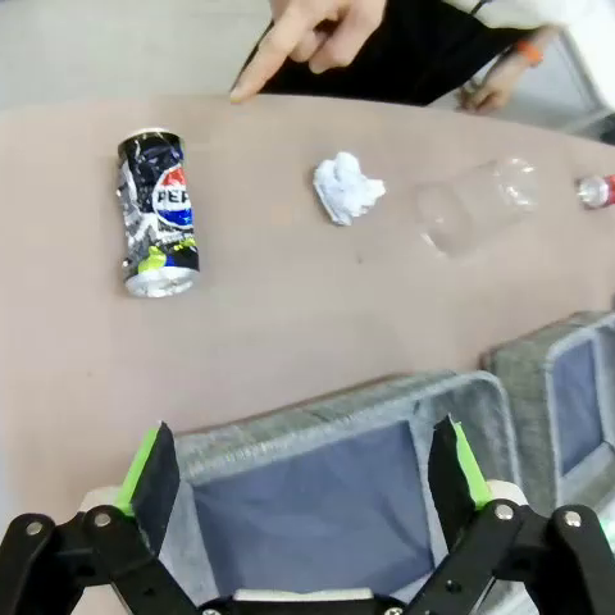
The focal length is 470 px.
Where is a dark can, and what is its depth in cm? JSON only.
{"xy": [159, 212], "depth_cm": 30.8}
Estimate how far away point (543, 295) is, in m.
0.517
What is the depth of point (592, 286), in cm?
57.3
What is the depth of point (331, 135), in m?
0.427
